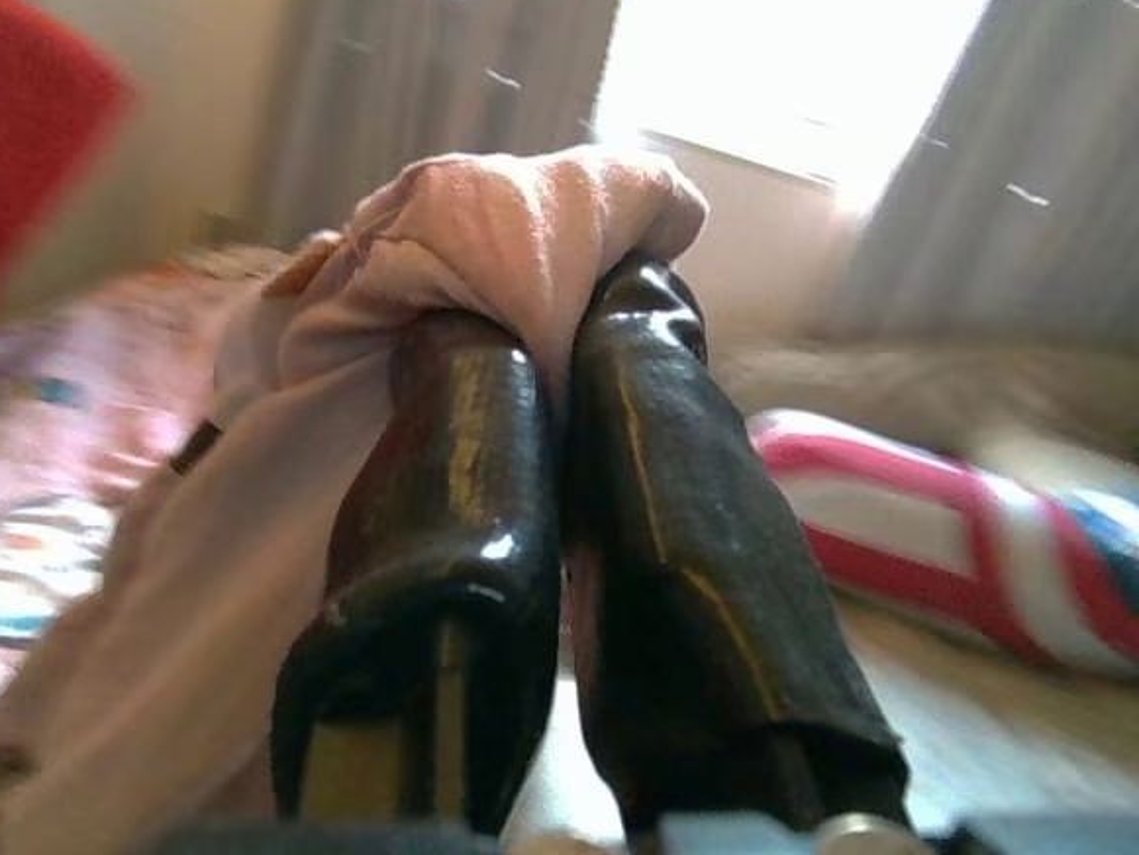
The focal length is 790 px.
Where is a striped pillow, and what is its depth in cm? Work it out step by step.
Location: (943, 524)
Edge pixels: (923, 622), (966, 463)
Size in pixels = √((966 − 923)² + (622 − 463)²) = 165 px
True size ≈ 21.0 cm
Distance from the camera = focal length × true size / size in pixels = 790 × 21.0 / 165 = 100.5 cm
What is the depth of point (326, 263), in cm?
10.9
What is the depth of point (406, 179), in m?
0.090
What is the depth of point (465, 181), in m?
0.088
